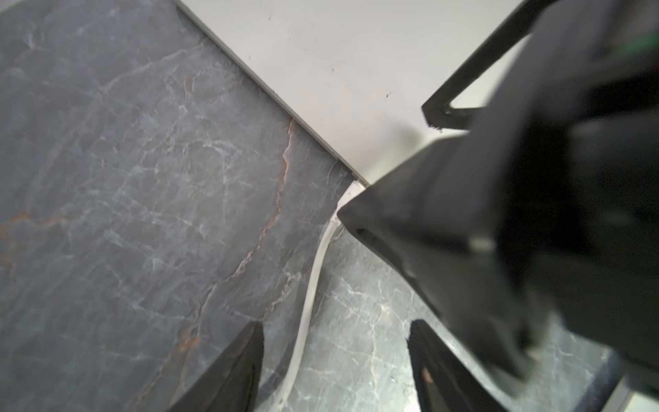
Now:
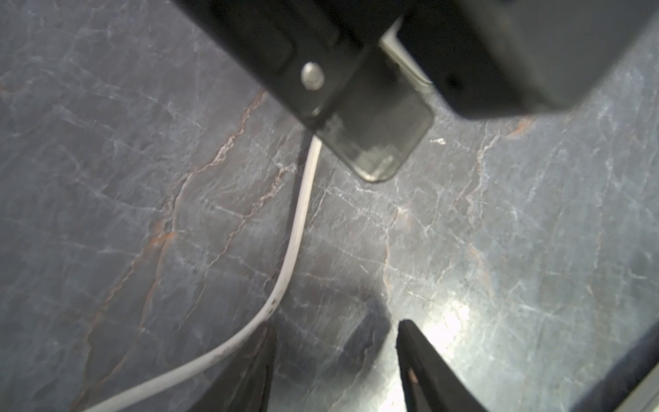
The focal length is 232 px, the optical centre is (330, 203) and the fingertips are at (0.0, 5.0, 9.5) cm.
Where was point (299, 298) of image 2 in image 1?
[303, 391]
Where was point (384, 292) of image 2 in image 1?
[372, 381]
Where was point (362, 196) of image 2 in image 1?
[353, 297]
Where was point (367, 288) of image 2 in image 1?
[358, 378]
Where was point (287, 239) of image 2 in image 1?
[294, 338]
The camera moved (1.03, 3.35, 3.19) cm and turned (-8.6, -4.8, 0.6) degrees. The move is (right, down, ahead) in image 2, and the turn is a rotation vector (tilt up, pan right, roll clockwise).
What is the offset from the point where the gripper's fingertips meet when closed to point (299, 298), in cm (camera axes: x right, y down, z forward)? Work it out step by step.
Same point in image 1: (303, 391)
Lens distortion: small, but non-square pixels can throw off triangulation
Depth by eye ≈ 10.0 cm
Right of the camera ≈ -1.3 cm
Down from the camera ≈ 3.8 cm
Offset = (right, down, depth) - fingertips = (-1.3, 3.8, 10.0) - (0.0, 5.0, 9.5) = (-1.3, -1.2, 0.5) cm
Would closing now pinch that exact spot? maybe
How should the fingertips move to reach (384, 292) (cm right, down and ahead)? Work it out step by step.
Same point in image 1: (372, 381)
Lens distortion: small, but non-square pixels can throw off triangulation
Depth by eye ≈ 10.4 cm
Right of the camera ≈ 2.4 cm
Down from the camera ≈ 3.8 cm
Offset = (right, down, depth) - fingertips = (2.4, 3.8, 10.4) - (0.0, 5.0, 9.5) = (2.4, -1.2, 0.9) cm
Would closing now pinch that exact spot? maybe
